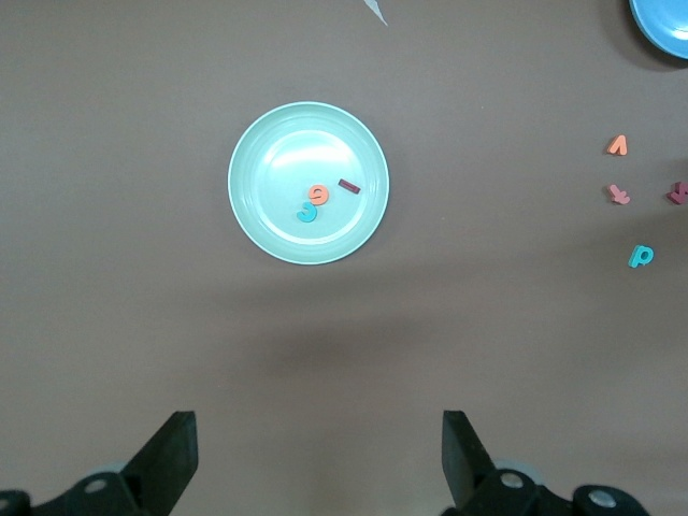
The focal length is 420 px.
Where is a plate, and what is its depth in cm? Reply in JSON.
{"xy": [304, 145], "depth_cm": 52.0}
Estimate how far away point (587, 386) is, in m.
0.600
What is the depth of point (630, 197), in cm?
55.4
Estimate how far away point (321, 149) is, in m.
0.522
